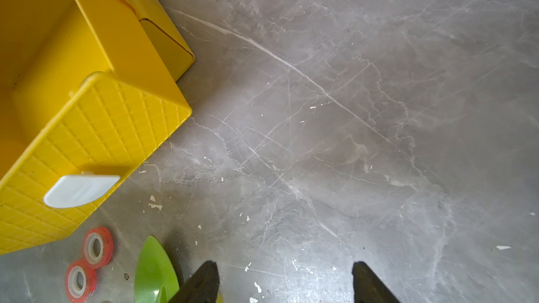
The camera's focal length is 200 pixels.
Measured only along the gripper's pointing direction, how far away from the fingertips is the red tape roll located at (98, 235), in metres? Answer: It's 0.144 metres.
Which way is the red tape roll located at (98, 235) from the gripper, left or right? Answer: My answer: left.
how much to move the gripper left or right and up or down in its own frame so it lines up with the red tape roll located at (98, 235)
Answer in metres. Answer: Move the gripper 0.257 metres to the left and 0.131 metres down.
